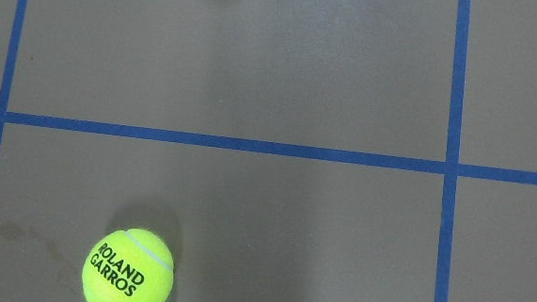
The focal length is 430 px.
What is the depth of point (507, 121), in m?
0.354
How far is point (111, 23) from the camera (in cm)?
40.3
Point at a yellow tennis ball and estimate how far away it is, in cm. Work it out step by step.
Pixel: (128, 267)
Edge pixels: (83, 282), (172, 269)
Size in pixels = √((172 − 83)² + (282 − 269)²) = 90 px
Physical size ≈ 6.5 cm
Depth = focal length × physical size / size in pixels = 430 × 6.5 / 90 = 31.1 cm
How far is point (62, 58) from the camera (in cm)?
40.5
